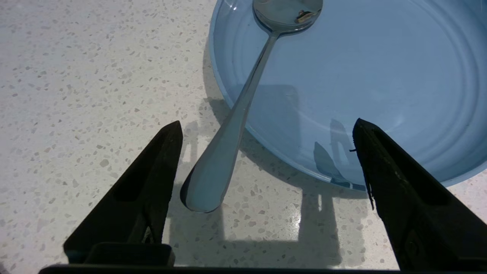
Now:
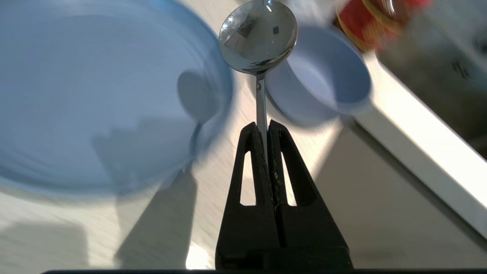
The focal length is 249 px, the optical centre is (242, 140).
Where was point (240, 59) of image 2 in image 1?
moved
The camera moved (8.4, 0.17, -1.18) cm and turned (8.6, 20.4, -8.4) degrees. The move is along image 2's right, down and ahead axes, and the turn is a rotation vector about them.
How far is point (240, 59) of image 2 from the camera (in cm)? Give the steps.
In image 1: it moved, so can't triangulate
Estimated depth ≈ 14.9 cm
